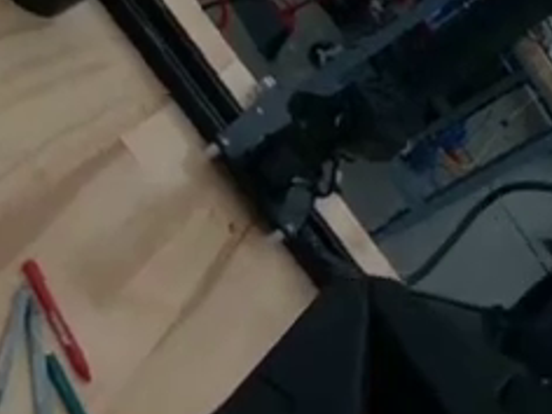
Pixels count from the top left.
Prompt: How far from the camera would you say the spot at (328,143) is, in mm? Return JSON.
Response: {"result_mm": 732}

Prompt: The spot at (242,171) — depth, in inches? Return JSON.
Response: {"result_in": 29.8}

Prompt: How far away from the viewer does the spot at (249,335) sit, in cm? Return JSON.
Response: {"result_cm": 65.7}

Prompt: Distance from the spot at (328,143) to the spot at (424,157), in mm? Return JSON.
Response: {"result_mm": 3014}

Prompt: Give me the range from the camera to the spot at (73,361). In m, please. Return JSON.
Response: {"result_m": 0.489}

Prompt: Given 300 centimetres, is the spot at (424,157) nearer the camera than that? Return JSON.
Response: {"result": false}

